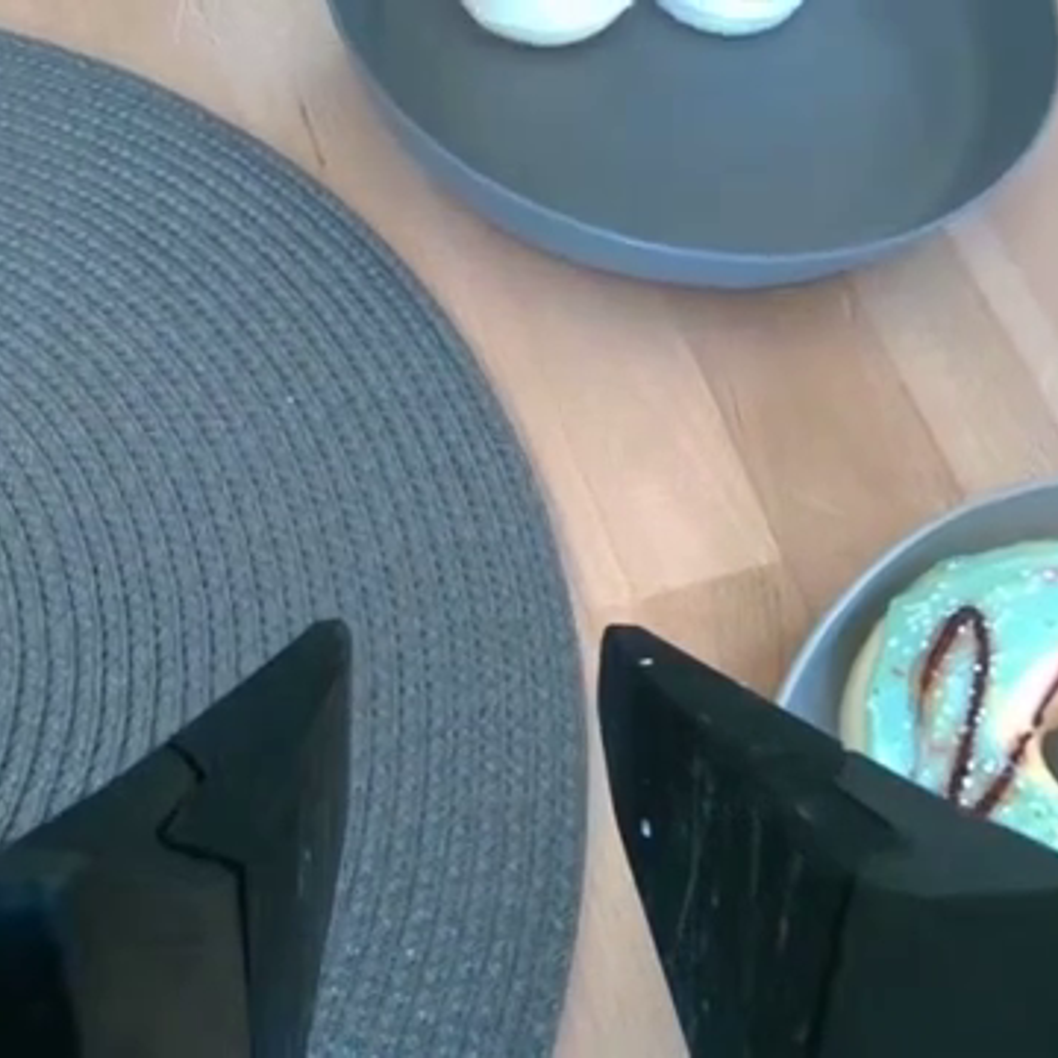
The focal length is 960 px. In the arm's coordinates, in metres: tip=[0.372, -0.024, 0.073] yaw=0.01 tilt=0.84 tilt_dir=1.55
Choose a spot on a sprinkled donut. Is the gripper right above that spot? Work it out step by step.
Sprinkled donut: pixel (1053, 633)
Spot straight below the gripper: (439, 818)
Offset right in the image ~ 0.105 m
Offset up in the image ~ 0.026 m
Image right, in the arm's axes = (cos(yaw), sin(yaw)) = (cos(0.01), sin(0.01)) = (1.000, 0.010)
Image up, in the arm's axes = (-sin(yaw), cos(yaw)) = (-0.010, 1.000)
Move = offset right * image right + offset up * image up = 0.105 * (1.000, 0.010) + 0.026 * (-0.010, 1.000) = (0.105, 0.027) m
New position = tip + move = (0.372, -0.024) + (0.105, 0.027) = (0.477, 0.003) m
Distance to move = sqrt(0.105**2 + 0.027**2) = 0.108 m
Lined up (within 0.02 m)? 0.108 >= 0.02, so no
